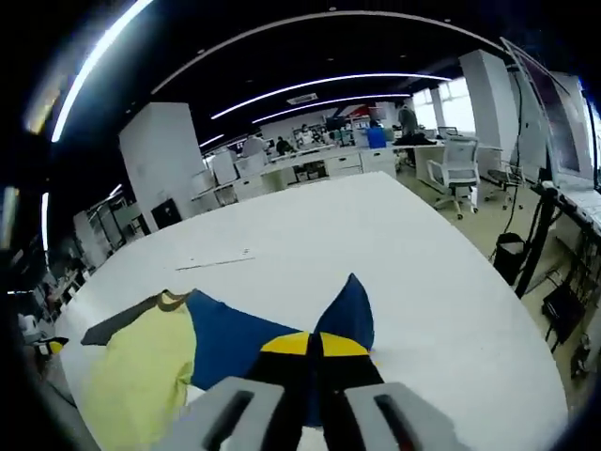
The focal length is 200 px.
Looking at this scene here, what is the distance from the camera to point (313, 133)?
5.067 m

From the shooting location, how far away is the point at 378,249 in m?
0.369

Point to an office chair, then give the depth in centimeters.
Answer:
[455,169], 154.4 centimeters

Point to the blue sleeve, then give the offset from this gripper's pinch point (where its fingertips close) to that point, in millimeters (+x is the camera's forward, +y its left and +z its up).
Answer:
[346,315], offset (2, -13, 4)

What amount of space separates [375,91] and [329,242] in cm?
624.9

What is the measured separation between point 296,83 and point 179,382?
5.241 m

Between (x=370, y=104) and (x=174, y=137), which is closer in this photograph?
(x=174, y=137)

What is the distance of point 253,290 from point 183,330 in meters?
0.159

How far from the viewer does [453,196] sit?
5.976 feet

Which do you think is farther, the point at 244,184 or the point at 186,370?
the point at 244,184

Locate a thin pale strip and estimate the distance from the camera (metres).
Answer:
(216, 263), 0.482 metres

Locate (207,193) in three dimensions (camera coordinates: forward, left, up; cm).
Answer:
(230.5, 138.0, 62.8)

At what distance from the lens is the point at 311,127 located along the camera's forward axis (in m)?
5.175

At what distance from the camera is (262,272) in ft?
1.294

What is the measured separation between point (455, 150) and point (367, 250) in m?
2.118

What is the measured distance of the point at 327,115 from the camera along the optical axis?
16.695 feet

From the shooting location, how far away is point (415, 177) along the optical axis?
10.198 feet

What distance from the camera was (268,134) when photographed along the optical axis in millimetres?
5352

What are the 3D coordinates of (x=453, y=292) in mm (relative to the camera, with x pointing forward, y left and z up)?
(226, -203, -75)

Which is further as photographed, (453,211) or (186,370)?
(453,211)
